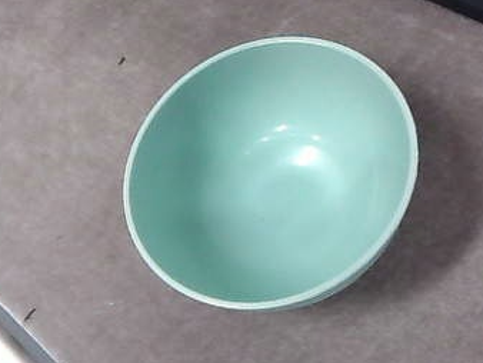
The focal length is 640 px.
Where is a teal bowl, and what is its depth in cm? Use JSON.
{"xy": [270, 172], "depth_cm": 31.2}
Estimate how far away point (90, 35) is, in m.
0.397
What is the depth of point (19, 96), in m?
0.405
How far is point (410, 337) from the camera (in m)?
0.269
